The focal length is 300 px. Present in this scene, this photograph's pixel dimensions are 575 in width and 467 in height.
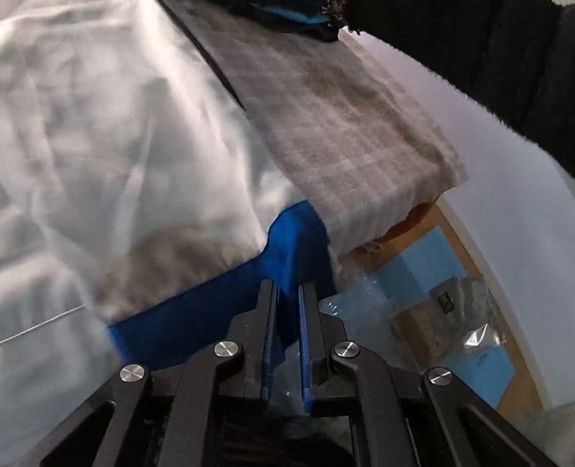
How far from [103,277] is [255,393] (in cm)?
8.4

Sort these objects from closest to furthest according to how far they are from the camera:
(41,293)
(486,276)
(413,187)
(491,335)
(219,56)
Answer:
(41,293) → (219,56) → (413,187) → (491,335) → (486,276)

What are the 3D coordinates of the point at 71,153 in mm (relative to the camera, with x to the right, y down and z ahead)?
(-113, -40, 125)

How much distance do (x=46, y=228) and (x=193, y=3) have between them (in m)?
0.335

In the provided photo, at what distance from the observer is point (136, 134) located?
14.6 cm

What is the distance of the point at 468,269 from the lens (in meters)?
0.928

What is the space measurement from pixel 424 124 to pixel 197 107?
39.6 cm

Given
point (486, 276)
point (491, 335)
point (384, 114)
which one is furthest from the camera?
point (486, 276)

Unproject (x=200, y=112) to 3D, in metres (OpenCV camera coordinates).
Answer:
(-0.052, -0.071, 0.165)

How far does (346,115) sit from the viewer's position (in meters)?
0.300

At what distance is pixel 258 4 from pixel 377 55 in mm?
879

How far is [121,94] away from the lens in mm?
152

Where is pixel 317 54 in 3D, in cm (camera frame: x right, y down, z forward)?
(4.2, -24.7, 36.7)

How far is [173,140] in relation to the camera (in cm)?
15.6

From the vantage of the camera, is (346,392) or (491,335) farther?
(491,335)

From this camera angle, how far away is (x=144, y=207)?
13.4 centimetres

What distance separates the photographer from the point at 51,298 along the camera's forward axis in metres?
0.093

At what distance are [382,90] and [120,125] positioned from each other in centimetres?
39.7

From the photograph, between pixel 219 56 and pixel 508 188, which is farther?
pixel 508 188

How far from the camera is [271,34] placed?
0.332m

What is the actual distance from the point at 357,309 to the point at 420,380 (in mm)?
560

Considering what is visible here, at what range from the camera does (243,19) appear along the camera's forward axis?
317mm

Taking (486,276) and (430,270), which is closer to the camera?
(430,270)
